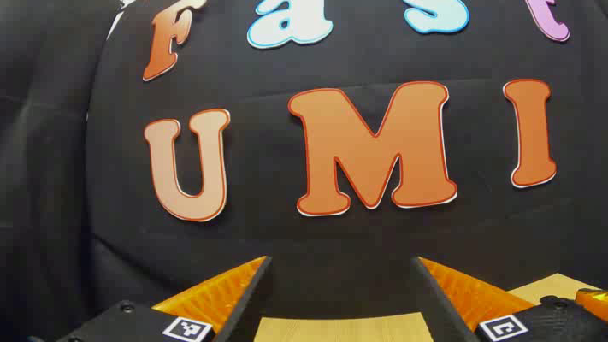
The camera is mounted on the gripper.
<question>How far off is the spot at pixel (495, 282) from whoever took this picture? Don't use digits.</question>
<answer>Fifty-nine centimetres.</answer>
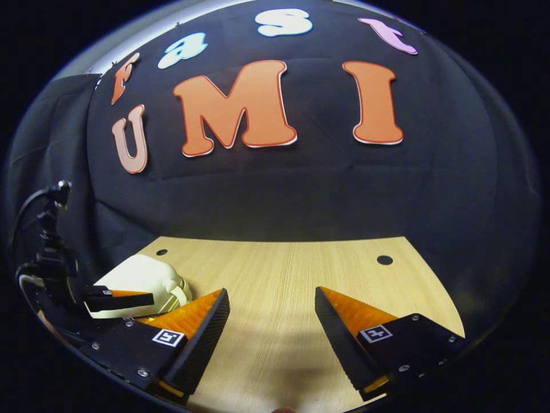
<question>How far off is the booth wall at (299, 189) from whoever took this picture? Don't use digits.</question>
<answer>Fifty-five centimetres.</answer>
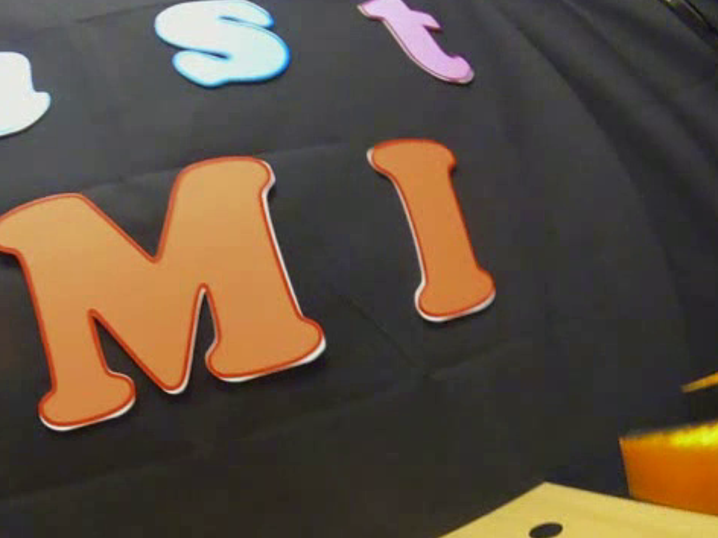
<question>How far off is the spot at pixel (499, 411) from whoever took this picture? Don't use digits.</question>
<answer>Eighty centimetres.</answer>
